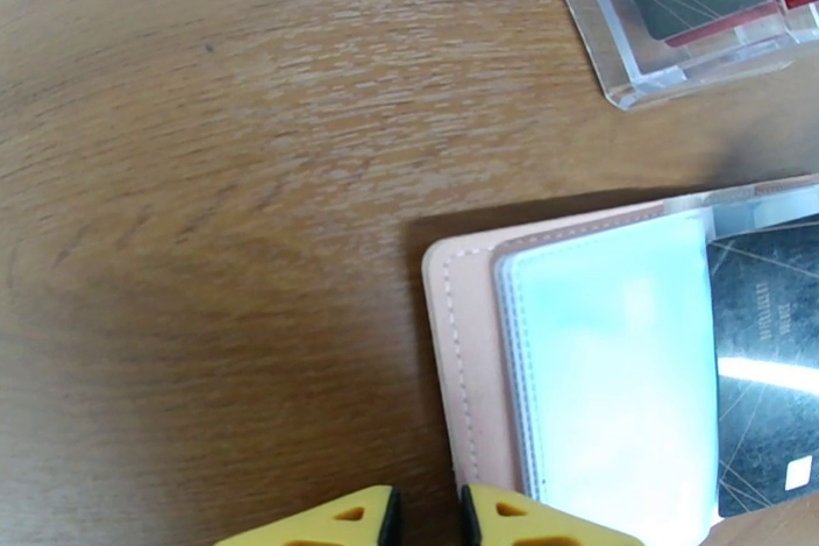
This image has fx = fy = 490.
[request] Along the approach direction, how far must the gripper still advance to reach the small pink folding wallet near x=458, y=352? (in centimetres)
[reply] 1.2
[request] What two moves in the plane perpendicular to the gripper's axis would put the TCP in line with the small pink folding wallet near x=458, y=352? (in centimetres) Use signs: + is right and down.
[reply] [0.2, -2.8]
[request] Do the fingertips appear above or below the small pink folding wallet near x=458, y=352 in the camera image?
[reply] below
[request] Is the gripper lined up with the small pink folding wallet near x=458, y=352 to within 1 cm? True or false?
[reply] false
